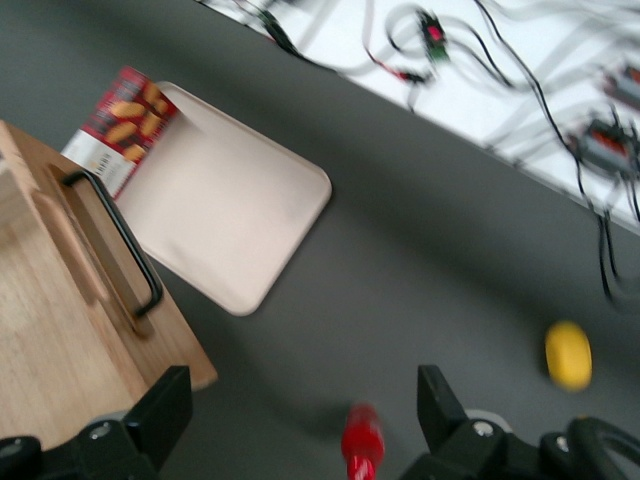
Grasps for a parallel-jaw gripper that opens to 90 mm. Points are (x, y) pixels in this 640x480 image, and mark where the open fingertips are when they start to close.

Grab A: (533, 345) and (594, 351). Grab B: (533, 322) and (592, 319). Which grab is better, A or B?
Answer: A

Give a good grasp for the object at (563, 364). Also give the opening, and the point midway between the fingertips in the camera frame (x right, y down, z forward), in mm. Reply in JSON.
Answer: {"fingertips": [[543, 376], [586, 332]], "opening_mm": 90, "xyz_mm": [346, 164, 549]}

